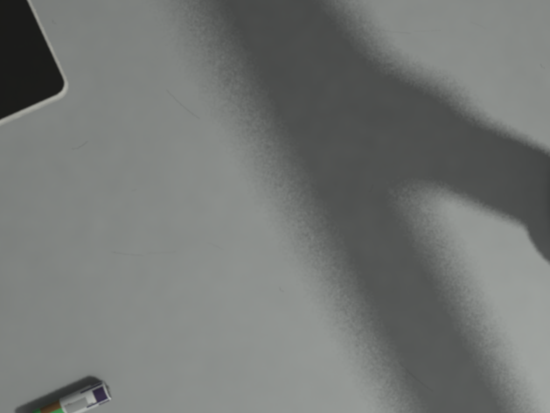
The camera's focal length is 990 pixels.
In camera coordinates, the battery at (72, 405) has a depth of 63.6 cm.
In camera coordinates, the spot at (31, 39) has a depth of 67.2 cm.
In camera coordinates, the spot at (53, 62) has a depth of 67.1 cm.
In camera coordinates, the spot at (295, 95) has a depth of 68.9 cm.
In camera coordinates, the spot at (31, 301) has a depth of 65.7 cm.
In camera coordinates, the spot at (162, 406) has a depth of 65.4 cm.
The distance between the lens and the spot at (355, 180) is 68.4 cm.
